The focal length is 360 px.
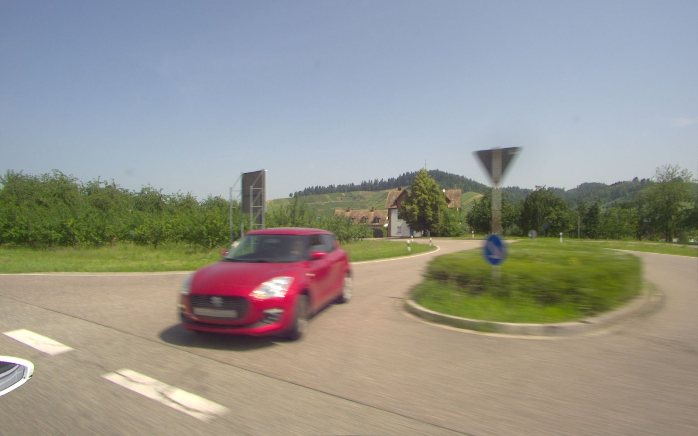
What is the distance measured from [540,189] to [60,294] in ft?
237

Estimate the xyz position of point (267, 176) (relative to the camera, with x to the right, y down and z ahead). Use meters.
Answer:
(-3.53, -1.99, 15.40)

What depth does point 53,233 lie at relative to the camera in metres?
26.6

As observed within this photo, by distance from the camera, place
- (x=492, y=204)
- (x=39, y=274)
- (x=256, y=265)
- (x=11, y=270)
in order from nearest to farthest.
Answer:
(x=256, y=265), (x=39, y=274), (x=11, y=270), (x=492, y=204)

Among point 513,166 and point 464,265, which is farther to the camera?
point 464,265

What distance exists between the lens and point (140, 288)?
353 inches

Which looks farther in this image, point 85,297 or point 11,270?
point 11,270

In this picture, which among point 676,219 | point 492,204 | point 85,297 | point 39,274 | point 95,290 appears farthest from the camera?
point 492,204

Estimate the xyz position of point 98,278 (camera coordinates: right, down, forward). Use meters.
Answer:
(-7.64, 1.56, 10.85)

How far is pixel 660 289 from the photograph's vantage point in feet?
30.6

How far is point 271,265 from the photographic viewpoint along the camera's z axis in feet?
16.4

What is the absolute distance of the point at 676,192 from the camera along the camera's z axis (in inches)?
2385

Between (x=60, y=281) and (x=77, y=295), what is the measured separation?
9.30 feet

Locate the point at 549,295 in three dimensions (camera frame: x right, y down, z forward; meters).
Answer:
(3.43, 1.18, 6.12)

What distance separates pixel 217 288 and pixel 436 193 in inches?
2660

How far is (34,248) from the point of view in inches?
1036

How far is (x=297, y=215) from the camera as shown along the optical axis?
27.5 m

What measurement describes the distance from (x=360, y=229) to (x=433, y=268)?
4255 centimetres

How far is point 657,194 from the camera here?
2413 inches

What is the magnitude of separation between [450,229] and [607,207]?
24521 millimetres

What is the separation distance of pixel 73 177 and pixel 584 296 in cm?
6557

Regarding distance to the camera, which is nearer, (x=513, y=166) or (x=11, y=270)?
(x=513, y=166)

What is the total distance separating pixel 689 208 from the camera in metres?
45.8
